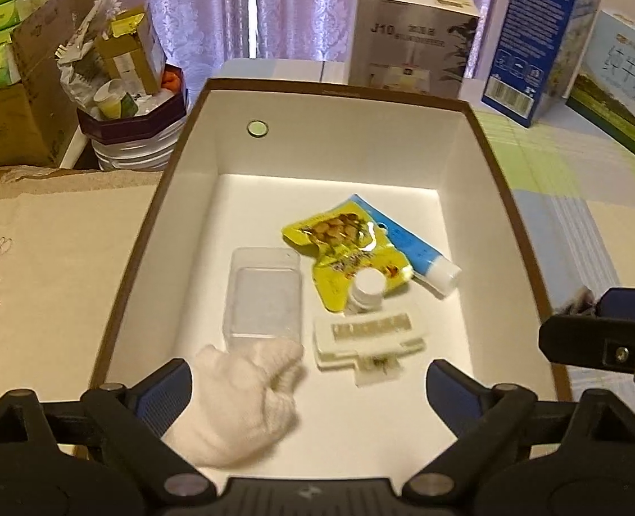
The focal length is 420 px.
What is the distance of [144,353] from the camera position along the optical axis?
23.5cm

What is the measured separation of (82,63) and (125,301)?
89.3cm

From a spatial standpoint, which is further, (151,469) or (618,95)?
(618,95)

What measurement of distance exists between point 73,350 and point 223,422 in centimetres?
48.4

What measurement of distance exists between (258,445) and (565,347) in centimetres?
18.3

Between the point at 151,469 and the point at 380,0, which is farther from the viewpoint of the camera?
the point at 380,0

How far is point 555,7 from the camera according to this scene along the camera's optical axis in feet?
1.337

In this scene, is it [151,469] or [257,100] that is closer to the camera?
[151,469]

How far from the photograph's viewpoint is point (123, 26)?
2.641 feet

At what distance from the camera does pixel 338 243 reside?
0.361 m

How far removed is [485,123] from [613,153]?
0.814 ft

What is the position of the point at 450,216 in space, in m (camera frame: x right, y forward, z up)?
(0.130, 0.394, 0.041)

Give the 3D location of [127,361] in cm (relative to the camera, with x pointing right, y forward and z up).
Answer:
(-10.4, 20.8, -5.6)

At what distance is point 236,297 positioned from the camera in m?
0.341

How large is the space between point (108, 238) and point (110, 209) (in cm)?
8.0

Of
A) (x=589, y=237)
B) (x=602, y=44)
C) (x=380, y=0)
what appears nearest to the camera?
(x=380, y=0)

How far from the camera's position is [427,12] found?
36.7 cm

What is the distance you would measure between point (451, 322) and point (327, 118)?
0.215 m

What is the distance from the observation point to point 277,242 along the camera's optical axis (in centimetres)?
38.1

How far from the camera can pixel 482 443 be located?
0.069 m

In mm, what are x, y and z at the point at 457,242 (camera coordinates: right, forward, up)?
(129, 372, 14)

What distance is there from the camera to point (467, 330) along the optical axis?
1.092ft

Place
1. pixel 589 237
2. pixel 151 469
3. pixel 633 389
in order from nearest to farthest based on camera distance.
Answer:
pixel 151 469 < pixel 633 389 < pixel 589 237
